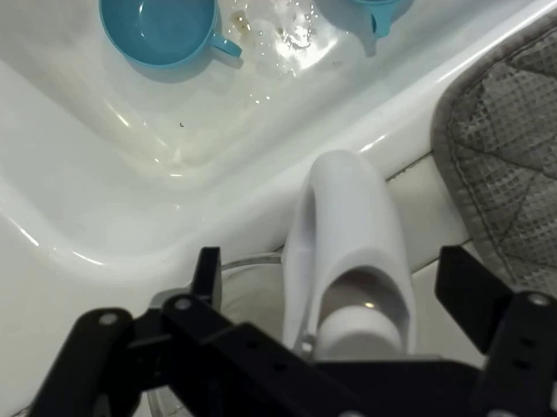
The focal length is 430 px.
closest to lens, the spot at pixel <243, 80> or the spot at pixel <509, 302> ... the spot at pixel <509, 302>
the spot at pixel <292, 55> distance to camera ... 399 millimetres
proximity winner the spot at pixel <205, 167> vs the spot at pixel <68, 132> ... the spot at pixel <68, 132>
